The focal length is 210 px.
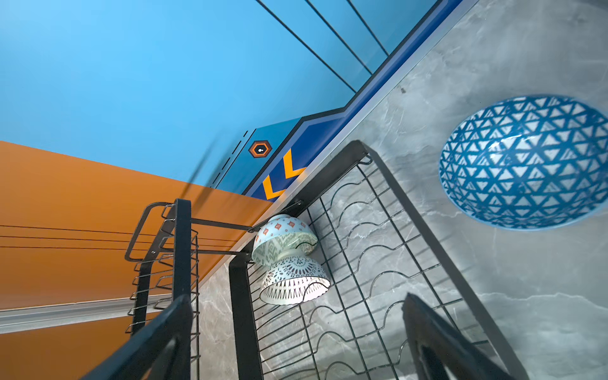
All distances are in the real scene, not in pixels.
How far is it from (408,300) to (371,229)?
23.7 cm

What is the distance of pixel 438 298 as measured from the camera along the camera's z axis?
0.799 feet

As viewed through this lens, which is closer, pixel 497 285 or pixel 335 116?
pixel 497 285

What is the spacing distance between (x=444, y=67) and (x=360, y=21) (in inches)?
5.43

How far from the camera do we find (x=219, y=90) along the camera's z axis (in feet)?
1.061

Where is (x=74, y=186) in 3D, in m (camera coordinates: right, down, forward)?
(-0.383, 0.003, 0.367)

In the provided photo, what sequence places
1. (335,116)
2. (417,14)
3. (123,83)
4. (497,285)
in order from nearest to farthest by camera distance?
(497,285), (123,83), (417,14), (335,116)

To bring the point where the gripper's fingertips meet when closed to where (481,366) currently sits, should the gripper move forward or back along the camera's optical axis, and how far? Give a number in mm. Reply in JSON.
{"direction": "back", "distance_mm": 35}

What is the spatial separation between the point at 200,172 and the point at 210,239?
0.882 ft

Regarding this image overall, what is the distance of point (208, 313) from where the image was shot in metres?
0.675

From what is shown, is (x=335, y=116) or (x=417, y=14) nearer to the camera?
(x=417, y=14)

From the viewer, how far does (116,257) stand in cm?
55.1

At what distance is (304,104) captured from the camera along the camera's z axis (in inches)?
15.16

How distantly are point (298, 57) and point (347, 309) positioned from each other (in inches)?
14.60

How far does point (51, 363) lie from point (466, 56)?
113.9cm

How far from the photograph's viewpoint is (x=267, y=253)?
1.200 ft

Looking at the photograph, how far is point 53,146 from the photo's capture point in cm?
30.9

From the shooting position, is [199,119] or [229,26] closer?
[229,26]

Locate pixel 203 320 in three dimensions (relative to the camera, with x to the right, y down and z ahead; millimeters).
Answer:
(-303, 414, 692)

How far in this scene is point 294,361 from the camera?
393 mm

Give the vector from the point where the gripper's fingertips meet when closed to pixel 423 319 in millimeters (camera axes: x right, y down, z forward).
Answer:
(49, -3, -14)

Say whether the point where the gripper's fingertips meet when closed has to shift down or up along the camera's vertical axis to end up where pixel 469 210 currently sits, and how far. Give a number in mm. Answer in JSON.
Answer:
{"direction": "up", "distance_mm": 26}

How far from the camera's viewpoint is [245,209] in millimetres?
566

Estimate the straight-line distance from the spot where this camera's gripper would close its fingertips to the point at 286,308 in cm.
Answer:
38.7

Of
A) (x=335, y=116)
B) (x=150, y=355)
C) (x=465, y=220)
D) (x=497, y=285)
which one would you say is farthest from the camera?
(x=335, y=116)

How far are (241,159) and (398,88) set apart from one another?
0.310 m

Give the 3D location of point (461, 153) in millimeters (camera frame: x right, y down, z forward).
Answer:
(189, -33, 243)
